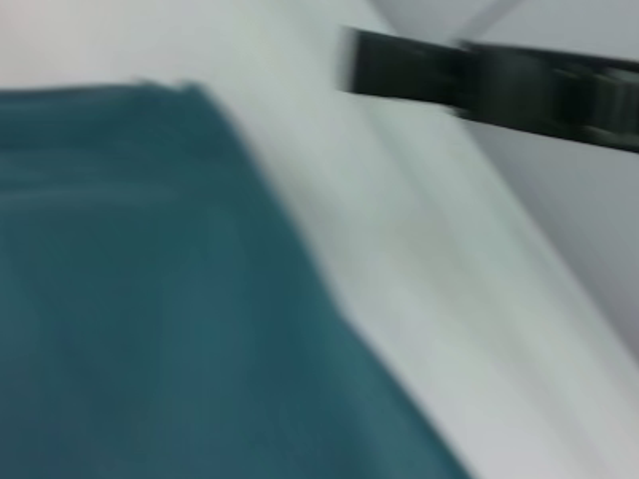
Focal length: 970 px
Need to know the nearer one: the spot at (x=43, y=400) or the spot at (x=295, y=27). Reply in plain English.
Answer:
The spot at (x=43, y=400) is the nearer one.
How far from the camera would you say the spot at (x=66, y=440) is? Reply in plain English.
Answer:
The camera is 9.2 inches from the spot at (x=66, y=440).
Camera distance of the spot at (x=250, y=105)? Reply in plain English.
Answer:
Looks like 18.2 inches.
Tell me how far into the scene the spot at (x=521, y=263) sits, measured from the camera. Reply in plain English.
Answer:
Somewhere near 26.4 inches.
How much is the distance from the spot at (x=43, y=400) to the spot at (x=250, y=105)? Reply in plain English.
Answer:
Estimated: 9.9 inches.
